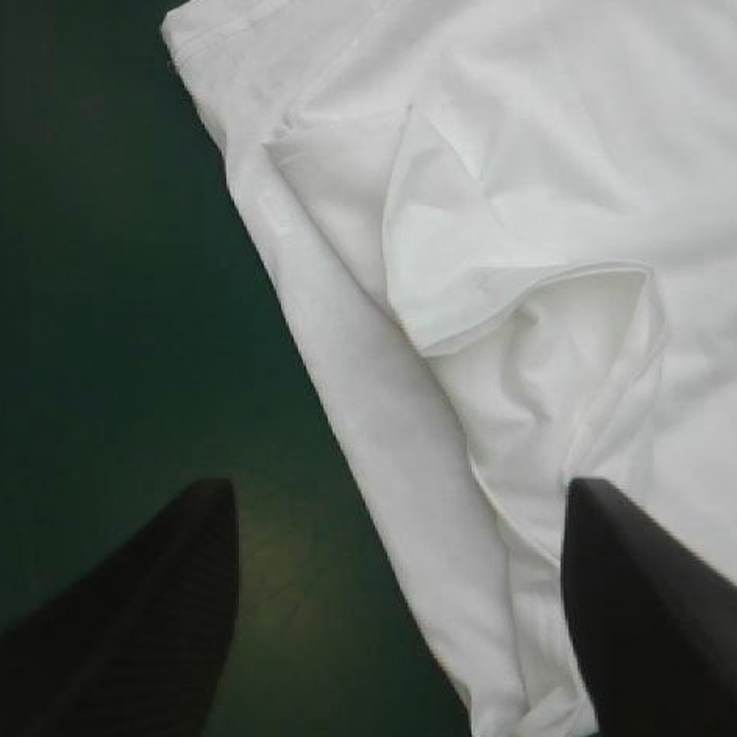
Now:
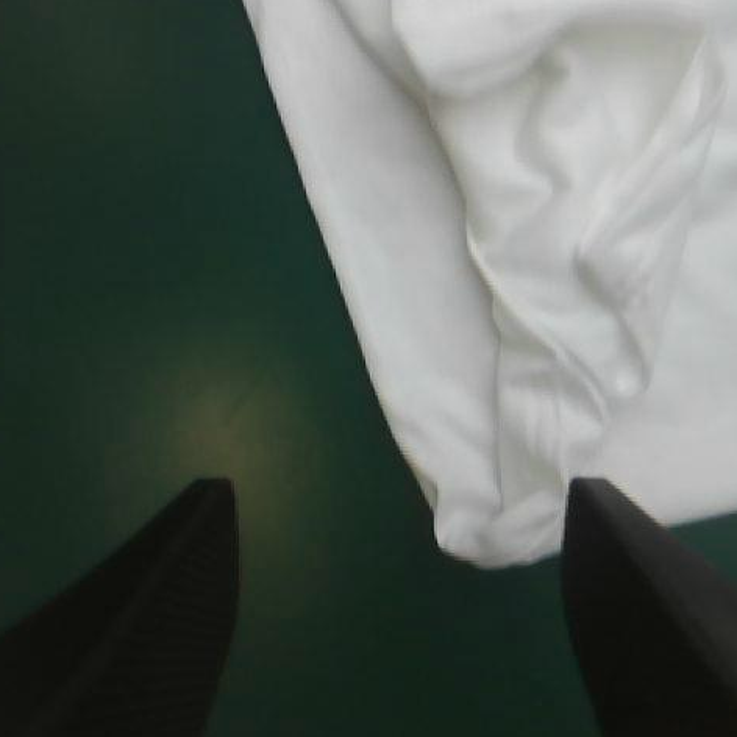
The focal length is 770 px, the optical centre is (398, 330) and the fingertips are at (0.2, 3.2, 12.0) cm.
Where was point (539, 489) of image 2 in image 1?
[556, 686]
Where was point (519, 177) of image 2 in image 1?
[505, 410]
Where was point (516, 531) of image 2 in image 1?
[541, 729]
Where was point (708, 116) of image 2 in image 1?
[656, 349]
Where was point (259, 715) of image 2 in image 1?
out of view
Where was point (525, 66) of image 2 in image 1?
[501, 322]
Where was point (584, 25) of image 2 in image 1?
[548, 284]
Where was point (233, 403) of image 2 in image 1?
[286, 616]
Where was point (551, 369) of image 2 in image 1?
[553, 577]
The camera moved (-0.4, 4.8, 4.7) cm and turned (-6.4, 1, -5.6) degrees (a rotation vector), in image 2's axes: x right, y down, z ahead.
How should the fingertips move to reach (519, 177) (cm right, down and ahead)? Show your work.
Match in image 1: (505, 410)
Lens distortion: small
Corrected for the turn = (505, 410) rotated by (6.4, -1, 5.6) degrees = (487, 333)
Disparity in y = 333 − 177 = 156 px
Pixels from centre = 333 − 330 = 3 px
Depth = (focal length × move down − pixels from centre × move ahead) / disparity = (770 × 4.8 − 3 × 4.7) / 156 = (3696 − 14.1) / 156 = 3681.9 / 156 = 23.6 cm
Right of the camera = (x − centre x) × depth / focal length = (519 − 398) × 23.6 / 770 = 3.7 cm
Down from the camera = (y − centre y) × depth / focal length = (177 − 330) × 23.6 / 770 = -4.7 cm
From the fingertips = (right, down, depth) − fingertips = (3.7, -4.7, 23.6) − (0.2, 3.2, 12.0) = (3.5, -7.9, 11.6) cm
Between the fingers? no
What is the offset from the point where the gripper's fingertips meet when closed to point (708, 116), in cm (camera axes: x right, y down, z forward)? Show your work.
Match in image 1: (656, 349)
Lens distortion: small
Corrected for the turn = (656, 349) rotated by (6.4, -1, 5.6) degrees = (643, 287)
Disparity in y = 287 − 116 = 171 px
Pixels from centre = 287 − 330 = -43 px
Depth = (focal length × move down − pixels from centre × move ahead) / disparity = (770 × 4.8 − (-43) × 4.7) / 171 = (3696 − (-202.1)) / 171 = 3898.1 / 171 = 22.8 cm
Right of the camera = (x − centre x) × depth / focal length = (708 − 398) × 22.8 / 770 = 9.2 cm
Down from the camera = (y − centre y) × depth / focal length = (116 − 330) × 22.8 / 770 = -6.3 cm
From the fingertips = (right, down, depth) − fingertips = (9.2, -6.3, 22.8) − (0.2, 3.2, 12.0) = (9.0, -9.5, 10.8) cm
Between the fingers? no
